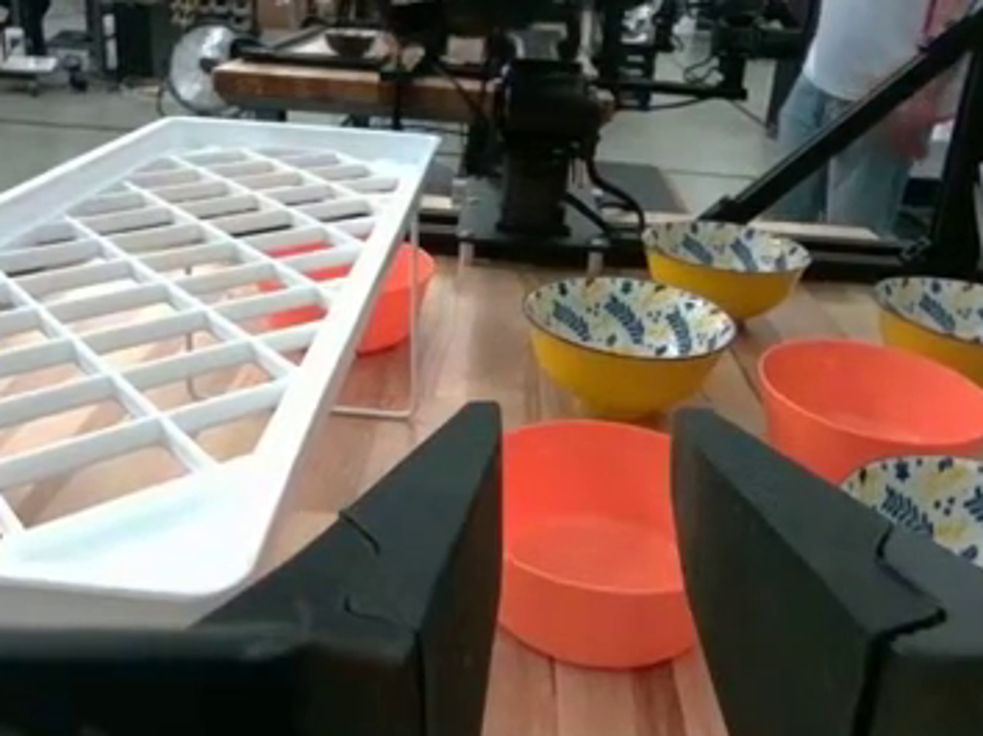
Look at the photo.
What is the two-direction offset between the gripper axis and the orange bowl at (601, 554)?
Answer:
right: 2.4 cm; down: 18.2 cm
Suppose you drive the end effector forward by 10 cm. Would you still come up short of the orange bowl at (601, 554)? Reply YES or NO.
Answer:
YES
